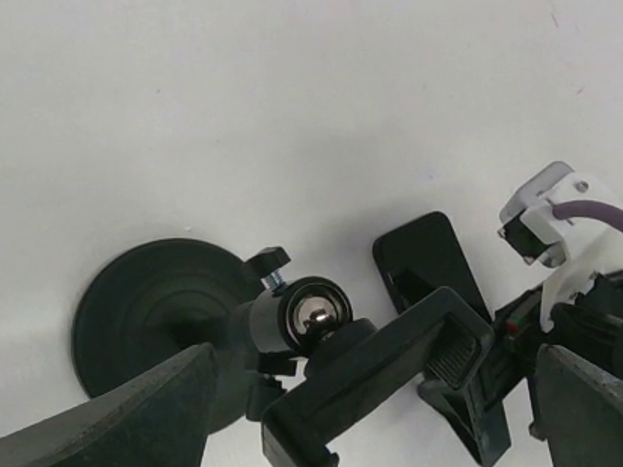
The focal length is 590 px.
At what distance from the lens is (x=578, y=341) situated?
0.946ft

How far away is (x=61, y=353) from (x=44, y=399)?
24 millimetres

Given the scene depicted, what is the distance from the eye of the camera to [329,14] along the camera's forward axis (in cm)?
42.5

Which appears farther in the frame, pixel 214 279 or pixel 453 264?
pixel 453 264

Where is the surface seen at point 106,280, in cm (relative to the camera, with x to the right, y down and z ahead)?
(-10.6, 2.6, 32.2)

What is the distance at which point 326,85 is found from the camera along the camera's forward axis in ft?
1.36

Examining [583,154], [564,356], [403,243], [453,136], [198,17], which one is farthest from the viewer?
[583,154]

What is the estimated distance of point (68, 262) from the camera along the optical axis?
326 mm

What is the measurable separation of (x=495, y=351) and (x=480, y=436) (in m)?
0.05

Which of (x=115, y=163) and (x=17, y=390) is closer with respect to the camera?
(x=17, y=390)

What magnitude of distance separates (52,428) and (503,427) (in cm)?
28.5

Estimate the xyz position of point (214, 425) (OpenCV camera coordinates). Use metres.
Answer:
(-0.055, 0.110, 0.336)

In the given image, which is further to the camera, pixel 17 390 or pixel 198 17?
pixel 198 17

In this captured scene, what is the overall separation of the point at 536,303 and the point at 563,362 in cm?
19.1

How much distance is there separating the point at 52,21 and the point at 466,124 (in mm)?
286

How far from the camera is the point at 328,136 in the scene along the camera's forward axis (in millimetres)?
407

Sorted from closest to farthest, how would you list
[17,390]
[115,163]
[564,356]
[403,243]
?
[564,356], [17,390], [115,163], [403,243]

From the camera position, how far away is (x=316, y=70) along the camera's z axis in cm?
41.2

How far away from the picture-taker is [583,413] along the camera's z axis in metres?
0.11

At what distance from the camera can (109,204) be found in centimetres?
34.0

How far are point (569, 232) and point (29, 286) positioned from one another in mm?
268

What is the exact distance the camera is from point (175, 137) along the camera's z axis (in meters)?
0.36

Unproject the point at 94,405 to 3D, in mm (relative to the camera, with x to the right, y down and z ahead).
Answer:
(-38, 30, 106)
